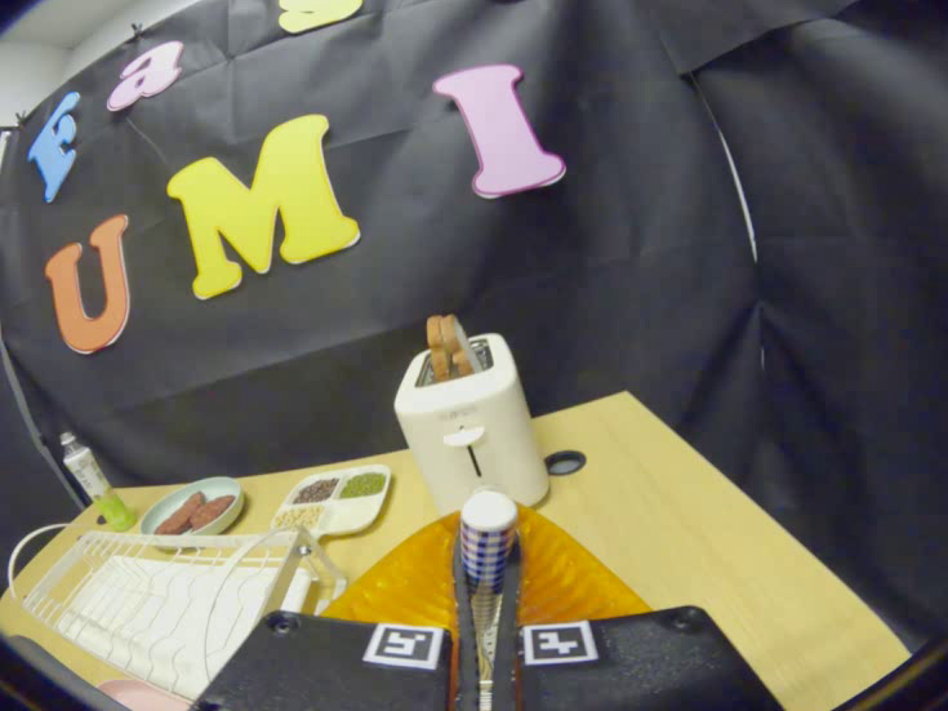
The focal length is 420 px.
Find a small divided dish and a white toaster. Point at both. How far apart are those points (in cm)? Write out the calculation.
Small divided dish: at (334, 502), depth ~ 48.2 cm
White toaster: at (466, 418), depth ~ 35.4 cm
Gap across the image ~ 24.1 cm
Depth gap = 48.2 - 35.4 = 12.8 cm
Distance = sqrt(gap across the image**2 + depth gap**2) = sqrt(24.1**2 + 12.8**2) = 27.3 cm
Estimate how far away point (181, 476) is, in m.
0.67
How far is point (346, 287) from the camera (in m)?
0.65
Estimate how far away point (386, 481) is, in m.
0.51
